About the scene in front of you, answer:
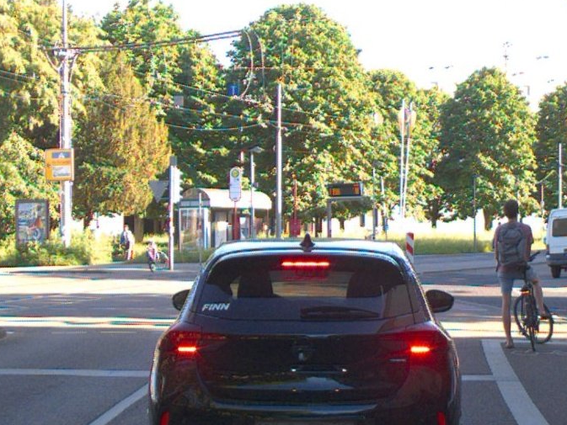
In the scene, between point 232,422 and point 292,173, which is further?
point 292,173

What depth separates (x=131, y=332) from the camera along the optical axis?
19747mm

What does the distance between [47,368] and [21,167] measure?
1878 inches

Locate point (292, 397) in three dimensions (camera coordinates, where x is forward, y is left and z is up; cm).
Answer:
(690, -5, -90)

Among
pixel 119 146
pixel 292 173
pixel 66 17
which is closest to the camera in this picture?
pixel 66 17

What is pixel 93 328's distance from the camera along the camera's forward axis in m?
20.4

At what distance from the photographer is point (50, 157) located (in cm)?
5652

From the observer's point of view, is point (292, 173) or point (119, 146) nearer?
point (119, 146)

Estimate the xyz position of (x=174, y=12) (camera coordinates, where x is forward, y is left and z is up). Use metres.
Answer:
(77.71, 6.12, 10.81)

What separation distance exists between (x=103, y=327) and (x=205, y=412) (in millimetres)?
13850

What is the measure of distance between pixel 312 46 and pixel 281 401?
69686 millimetres

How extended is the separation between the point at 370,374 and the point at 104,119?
197 ft

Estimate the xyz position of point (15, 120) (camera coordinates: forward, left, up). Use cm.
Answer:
(6085, 1181, 385)

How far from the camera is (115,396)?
12.3m

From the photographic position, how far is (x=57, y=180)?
183ft

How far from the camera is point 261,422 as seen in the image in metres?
6.87

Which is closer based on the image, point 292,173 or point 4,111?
point 4,111

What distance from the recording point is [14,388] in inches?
508

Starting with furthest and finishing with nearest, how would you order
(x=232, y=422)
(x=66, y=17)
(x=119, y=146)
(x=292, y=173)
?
(x=292, y=173) > (x=119, y=146) > (x=66, y=17) > (x=232, y=422)

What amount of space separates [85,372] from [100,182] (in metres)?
49.9

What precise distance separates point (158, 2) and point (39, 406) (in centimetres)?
6754

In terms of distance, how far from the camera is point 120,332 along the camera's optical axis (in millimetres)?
19806

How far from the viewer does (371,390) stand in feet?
22.7
